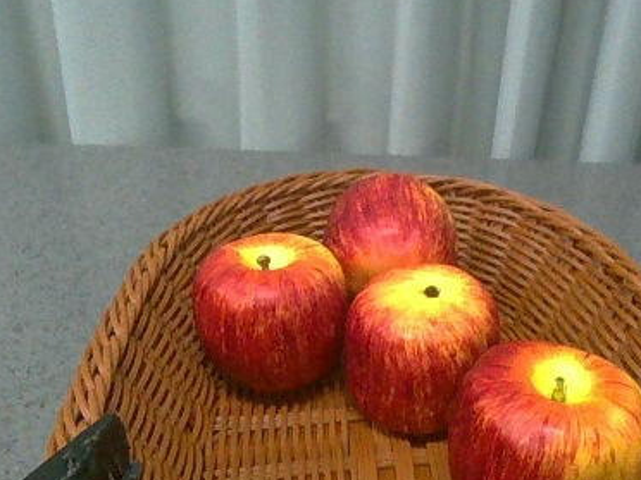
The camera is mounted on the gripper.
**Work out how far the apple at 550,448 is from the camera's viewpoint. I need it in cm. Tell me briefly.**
20.7 cm or so.

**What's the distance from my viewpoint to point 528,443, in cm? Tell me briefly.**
It's 21.0 cm away.

